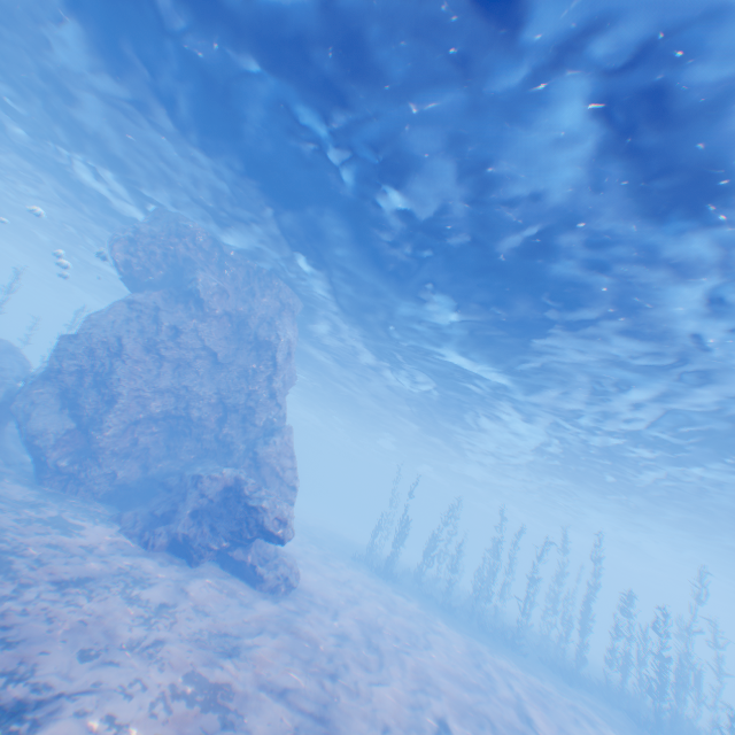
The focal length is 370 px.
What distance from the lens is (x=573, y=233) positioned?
1005 centimetres

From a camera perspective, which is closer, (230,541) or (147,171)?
(230,541)

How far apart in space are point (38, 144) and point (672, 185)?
2560 centimetres

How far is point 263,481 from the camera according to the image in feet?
55.8

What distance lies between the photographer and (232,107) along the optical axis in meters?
11.0

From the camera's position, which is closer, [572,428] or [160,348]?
[160,348]

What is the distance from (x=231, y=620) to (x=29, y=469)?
10.9 m

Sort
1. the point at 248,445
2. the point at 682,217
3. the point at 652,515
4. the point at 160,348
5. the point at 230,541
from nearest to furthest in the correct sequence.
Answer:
the point at 682,217, the point at 230,541, the point at 160,348, the point at 248,445, the point at 652,515

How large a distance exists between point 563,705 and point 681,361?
49.5ft

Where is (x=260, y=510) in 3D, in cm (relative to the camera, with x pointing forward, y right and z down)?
(1220, -357, 475)

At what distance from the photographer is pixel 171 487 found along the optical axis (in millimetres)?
14031

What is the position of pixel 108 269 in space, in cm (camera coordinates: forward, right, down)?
(3259, -2297, -871)

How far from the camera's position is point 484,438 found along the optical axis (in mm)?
31109

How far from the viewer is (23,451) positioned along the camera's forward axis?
52.9 ft

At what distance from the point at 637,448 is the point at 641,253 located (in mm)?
15264

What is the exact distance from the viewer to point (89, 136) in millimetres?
15469

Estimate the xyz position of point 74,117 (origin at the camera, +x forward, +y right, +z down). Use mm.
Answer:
(14750, -11777, -10025)

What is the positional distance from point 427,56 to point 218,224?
12919mm

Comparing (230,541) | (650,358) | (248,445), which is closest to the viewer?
(230,541)

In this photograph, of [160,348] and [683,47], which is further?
[160,348]

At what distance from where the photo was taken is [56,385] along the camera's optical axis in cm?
1400

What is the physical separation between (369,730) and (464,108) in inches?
540

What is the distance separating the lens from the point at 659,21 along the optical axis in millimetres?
5934
